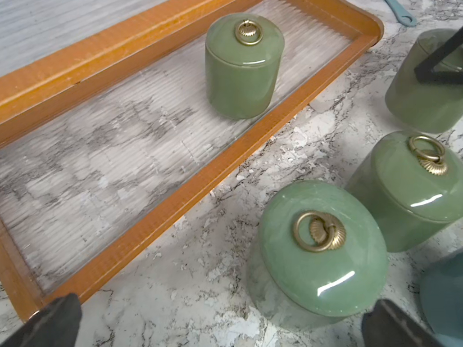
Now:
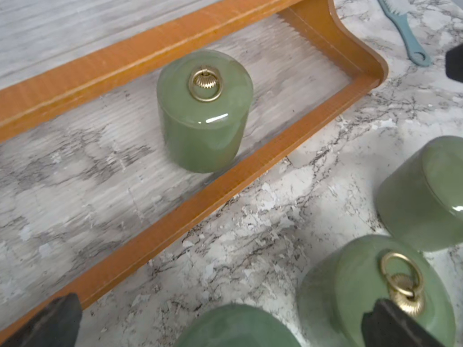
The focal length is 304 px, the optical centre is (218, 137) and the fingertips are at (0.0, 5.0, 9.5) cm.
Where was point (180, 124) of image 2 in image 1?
[229, 68]
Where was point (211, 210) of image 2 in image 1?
[256, 148]
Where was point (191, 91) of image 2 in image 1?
[238, 38]
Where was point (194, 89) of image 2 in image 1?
[240, 36]
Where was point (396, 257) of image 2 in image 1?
[420, 138]
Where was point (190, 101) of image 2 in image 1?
[237, 46]
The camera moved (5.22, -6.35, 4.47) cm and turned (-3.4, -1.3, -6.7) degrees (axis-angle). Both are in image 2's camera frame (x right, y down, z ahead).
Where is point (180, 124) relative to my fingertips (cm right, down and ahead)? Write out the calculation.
Match in image 1: (229, 68)
Lens distortion: small
With the camera's turn undone = (229, 68) rotated by (3.4, 1.3, 6.7) degrees = (245, 51)
Shift in y = 51 - 124 = -73 px
Pixels from centre = 51 - 137 = -86 px
Depth = (focal length * move down - pixels from centre * move ahead) / shift = (304 * (-6.35) - (-86) * 4.47) / (-73) = (-1930.4 - (-384.42)) / (-73) = -1545.98 / (-73) = 21.2 cm
Right of the camera = (x - centre x) * depth / focal length = (180 - 218) * 21.2 / 304 = -2.6 cm
Down from the camera = (y - centre y) * depth / focal length = (124 - 137) * 21.2 / 304 = -0.9 cm
From the fingertips = (right, down, depth) - fingertips = (-2.6, -0.9, 21.2) - (0.0, 5.0, 9.5) = (-2.6, -5.9, 11.7) cm
Between the fingers? no
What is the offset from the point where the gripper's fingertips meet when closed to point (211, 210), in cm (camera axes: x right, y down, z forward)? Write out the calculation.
Match in image 1: (256, 148)
Lens distortion: small
With the camera's turn undone = (256, 148) rotated by (3.4, 1.3, 6.7) degrees = (262, 135)
Shift in y = 135 - 210 = -75 px
Pixels from centre = 135 - 137 = -2 px
Depth = (focal length * move down - pixels from centre * move ahead) / shift = (304 * (-6.35) - (-2) * 4.47) / (-75) = (-1930.4 - (-8.94)) / (-75) = -1921.46 / (-75) = 25.6 cm
Right of the camera ~ -0.6 cm
Down from the camera ~ 5.8 cm
From the fingertips = (right, down, depth) - fingertips = (-0.6, 5.8, 25.6) - (0.0, 5.0, 9.5) = (-0.6, 0.8, 16.1) cm
Between the fingers? no
